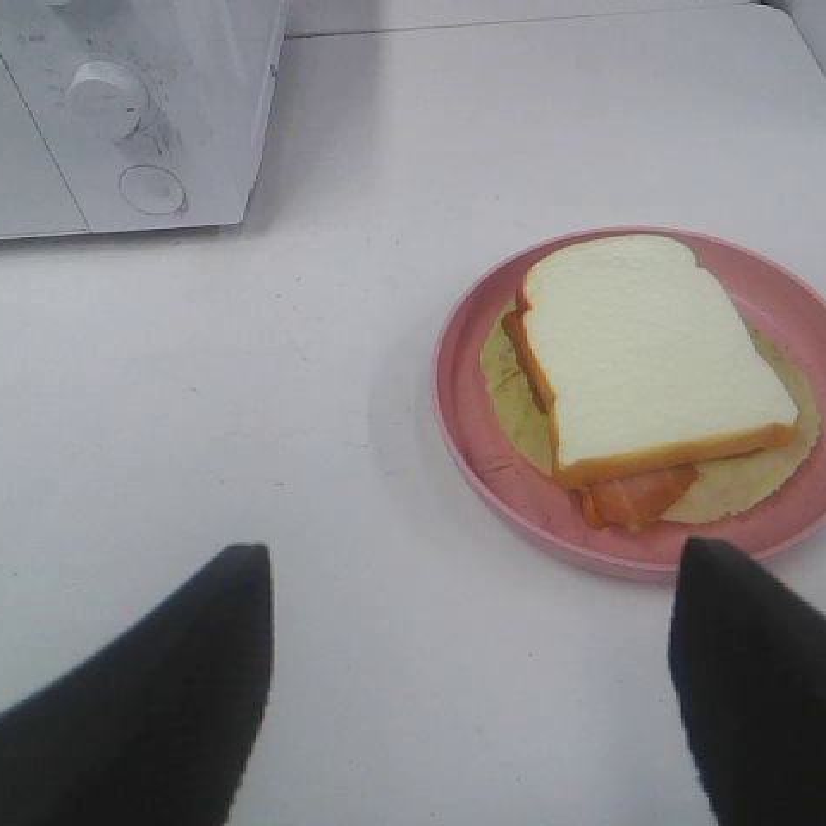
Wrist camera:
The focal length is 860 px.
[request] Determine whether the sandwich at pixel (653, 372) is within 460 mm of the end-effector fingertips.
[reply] Yes
